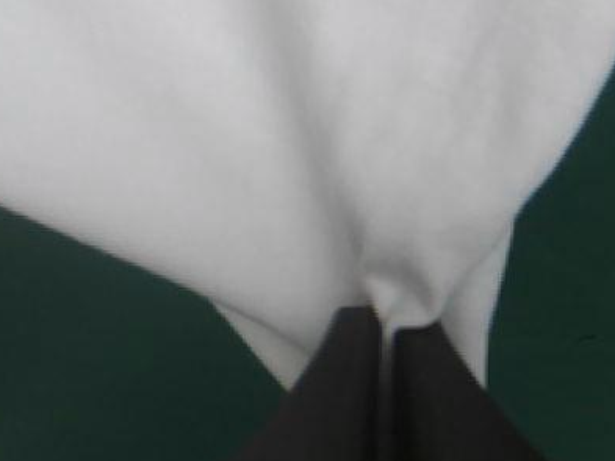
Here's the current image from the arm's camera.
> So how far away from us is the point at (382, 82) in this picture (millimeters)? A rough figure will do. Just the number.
127
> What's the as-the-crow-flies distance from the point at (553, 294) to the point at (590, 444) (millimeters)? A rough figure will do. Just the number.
35
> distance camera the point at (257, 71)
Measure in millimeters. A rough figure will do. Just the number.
138
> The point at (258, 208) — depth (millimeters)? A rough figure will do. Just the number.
145
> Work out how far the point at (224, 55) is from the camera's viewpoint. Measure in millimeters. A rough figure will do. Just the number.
139
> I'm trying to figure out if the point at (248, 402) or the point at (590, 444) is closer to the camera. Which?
point at (590, 444)
